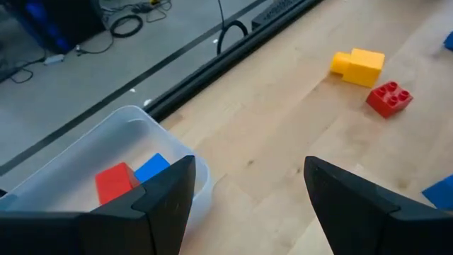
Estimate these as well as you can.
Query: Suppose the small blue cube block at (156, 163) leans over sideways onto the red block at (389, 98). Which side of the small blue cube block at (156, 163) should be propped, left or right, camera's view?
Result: Right
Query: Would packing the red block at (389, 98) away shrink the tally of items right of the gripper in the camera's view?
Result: Yes
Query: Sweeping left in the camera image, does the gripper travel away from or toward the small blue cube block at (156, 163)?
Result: Toward
